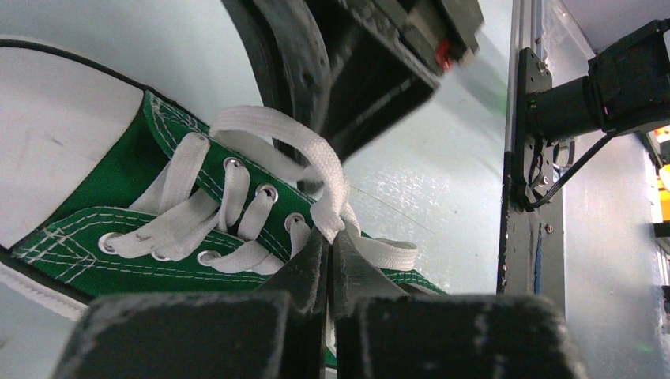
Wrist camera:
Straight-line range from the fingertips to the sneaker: 0.072 m.
